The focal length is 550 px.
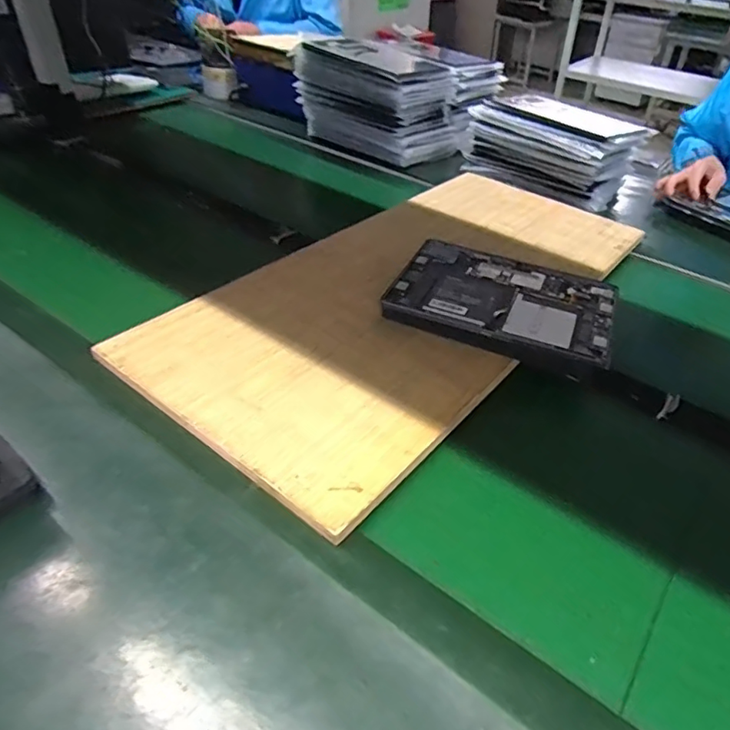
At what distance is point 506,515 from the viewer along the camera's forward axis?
1.489ft

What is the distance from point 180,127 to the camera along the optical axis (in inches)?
53.01

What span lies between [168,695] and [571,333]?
476 mm

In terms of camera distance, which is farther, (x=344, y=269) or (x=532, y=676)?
(x=344, y=269)

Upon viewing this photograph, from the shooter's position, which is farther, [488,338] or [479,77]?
[479,77]

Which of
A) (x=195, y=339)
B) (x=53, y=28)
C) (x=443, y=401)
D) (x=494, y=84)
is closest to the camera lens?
(x=443, y=401)

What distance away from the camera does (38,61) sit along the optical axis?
987mm

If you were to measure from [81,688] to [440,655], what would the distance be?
229 millimetres

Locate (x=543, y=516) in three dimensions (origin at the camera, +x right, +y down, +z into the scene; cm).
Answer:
(15.2, 12.8, 45.3)

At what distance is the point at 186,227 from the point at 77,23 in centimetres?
43.7

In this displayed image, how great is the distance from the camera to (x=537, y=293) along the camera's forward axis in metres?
0.64

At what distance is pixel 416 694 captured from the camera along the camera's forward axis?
0.35 m

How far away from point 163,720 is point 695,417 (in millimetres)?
552

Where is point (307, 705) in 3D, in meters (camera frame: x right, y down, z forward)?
(-0.034, 0.213, 0.353)

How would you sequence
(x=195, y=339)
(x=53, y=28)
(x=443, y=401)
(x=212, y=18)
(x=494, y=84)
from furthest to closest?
1. (x=212, y=18)
2. (x=494, y=84)
3. (x=53, y=28)
4. (x=195, y=339)
5. (x=443, y=401)

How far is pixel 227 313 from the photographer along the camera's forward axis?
642 mm

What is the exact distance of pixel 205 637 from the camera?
38.8 centimetres

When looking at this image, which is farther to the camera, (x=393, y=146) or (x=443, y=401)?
(x=393, y=146)

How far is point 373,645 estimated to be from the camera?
369 mm

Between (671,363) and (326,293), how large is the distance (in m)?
0.53

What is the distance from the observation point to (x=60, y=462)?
1.662ft

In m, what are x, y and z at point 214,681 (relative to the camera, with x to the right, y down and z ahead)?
(-0.095, 0.204, 0.369)

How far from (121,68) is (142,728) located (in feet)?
4.23
